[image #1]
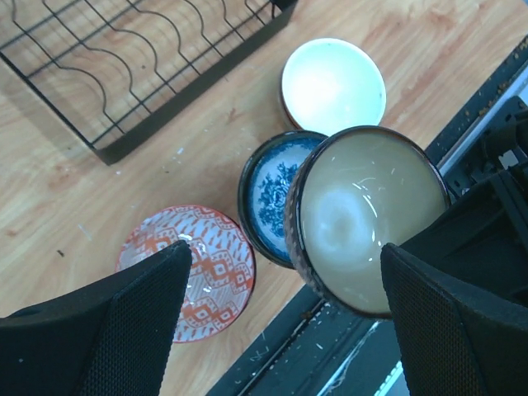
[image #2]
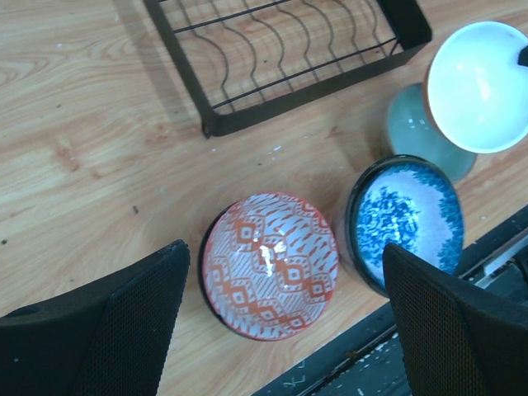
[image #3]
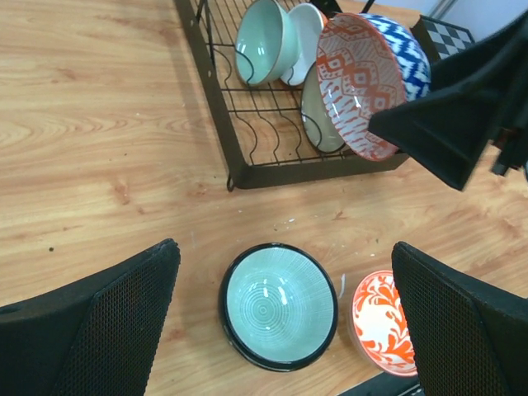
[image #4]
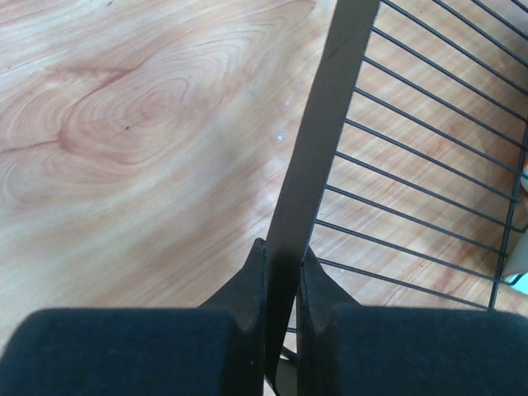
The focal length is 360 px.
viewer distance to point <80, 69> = 161 millimetres
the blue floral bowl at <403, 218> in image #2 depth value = 353 millimetres
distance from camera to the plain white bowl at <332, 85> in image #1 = 418 millimetres
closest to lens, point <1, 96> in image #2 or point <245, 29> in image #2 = point <1, 96> in image #2
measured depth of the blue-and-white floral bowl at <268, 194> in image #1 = 359 millimetres
